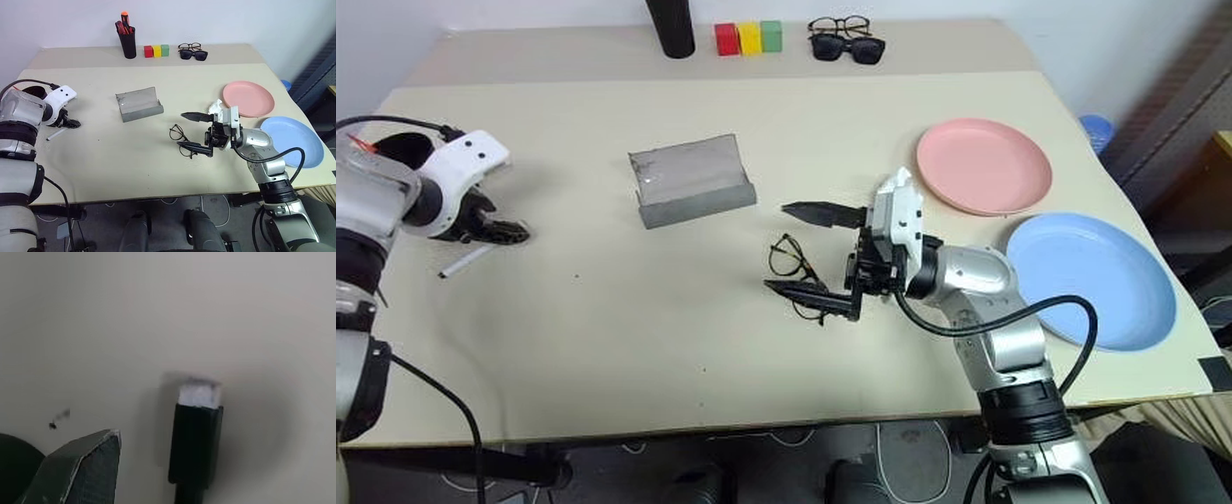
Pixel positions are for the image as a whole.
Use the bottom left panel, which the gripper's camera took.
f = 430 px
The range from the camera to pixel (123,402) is 13.7 centimetres.
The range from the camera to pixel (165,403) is 13.3 centimetres.
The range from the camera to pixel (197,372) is 13.0 centimetres.
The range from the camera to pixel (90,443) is 9.2 centimetres.
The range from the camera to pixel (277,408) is 12.3 centimetres.
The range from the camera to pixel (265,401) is 12.4 centimetres.
